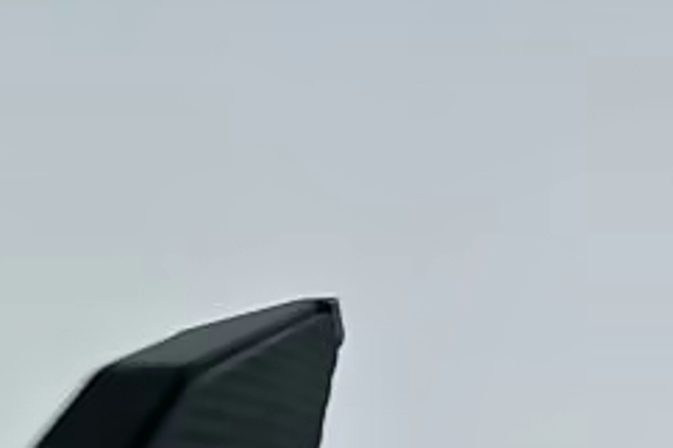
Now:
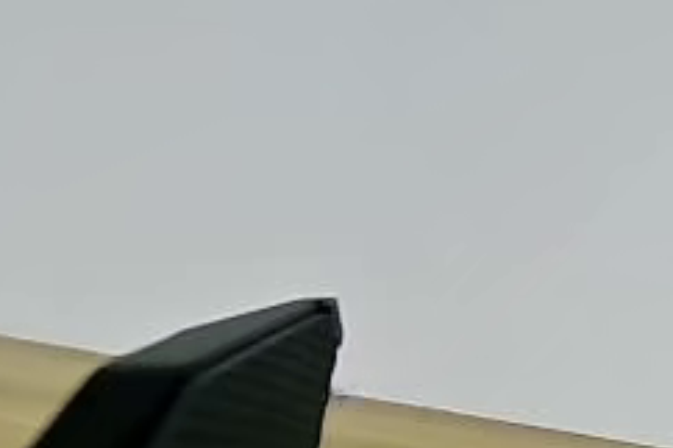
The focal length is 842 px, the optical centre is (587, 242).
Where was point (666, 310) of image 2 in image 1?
out of view
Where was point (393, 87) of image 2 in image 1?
[337, 261]
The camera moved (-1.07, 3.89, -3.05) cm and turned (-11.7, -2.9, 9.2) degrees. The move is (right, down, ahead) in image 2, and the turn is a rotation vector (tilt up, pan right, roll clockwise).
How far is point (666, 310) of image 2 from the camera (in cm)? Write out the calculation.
In image 1: out of view, so can't triangulate
Depth by eye: about 75.4 cm
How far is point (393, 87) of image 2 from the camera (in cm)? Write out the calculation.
In image 1: (337, 261)
Lens distortion: small
With the camera's turn undone = (337, 261) rotated by (11.7, 2.9, -9.2) degrees = (372, 126)
Disparity in y = 126 - 87 = 39 px
Pixels from centre = 126 - 242 = -116 px
Depth = (focal length * move down - pixels from centre * move ahead) / disparity = (842 * 3.89 - (-116) * (-3.05)) / 39 = (3275.38 - 353.8) / 39 = 2921.58 / 39 = 74.9 cm
